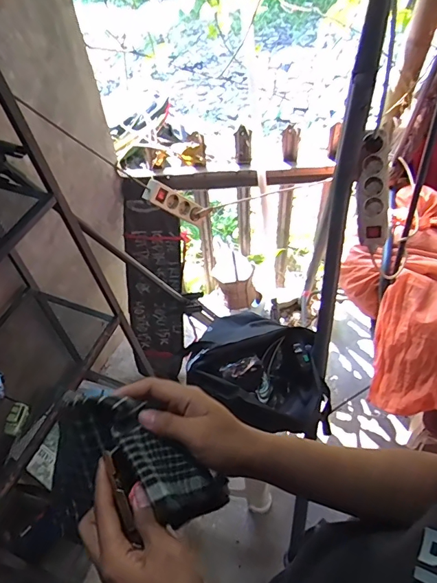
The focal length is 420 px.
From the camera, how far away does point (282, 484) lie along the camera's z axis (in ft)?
1.367

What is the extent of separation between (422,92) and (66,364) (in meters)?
1.457

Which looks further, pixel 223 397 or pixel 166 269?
pixel 166 269

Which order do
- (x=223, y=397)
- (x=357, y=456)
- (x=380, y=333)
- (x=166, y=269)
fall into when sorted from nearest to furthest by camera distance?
1. (x=357, y=456)
2. (x=223, y=397)
3. (x=380, y=333)
4. (x=166, y=269)

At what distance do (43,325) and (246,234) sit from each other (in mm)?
866

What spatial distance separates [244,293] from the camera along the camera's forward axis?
1767 mm

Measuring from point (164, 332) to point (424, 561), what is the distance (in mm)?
1455

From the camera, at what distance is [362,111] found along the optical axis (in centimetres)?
81.9

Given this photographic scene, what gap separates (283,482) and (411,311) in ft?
2.781

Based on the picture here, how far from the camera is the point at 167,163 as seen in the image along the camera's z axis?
1.394 metres

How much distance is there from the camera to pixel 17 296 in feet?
3.771

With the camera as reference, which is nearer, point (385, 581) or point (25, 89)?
point (385, 581)

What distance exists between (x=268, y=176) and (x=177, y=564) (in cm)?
134.9

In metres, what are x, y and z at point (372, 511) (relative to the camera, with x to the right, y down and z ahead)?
(0.152, 0.217, 0.415)

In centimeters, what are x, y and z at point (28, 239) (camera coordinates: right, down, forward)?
(-52.8, -14.4, 117.0)

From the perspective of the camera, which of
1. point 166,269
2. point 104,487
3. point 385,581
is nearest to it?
point 385,581

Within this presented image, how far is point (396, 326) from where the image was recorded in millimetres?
1147

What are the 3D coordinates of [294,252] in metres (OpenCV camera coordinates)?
(0.466, -0.238, 2.583)

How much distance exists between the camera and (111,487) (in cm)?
35.6

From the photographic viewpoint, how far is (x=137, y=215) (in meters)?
1.524

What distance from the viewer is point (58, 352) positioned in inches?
54.35

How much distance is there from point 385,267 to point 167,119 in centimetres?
191.6

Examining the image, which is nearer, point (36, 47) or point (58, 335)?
point (36, 47)
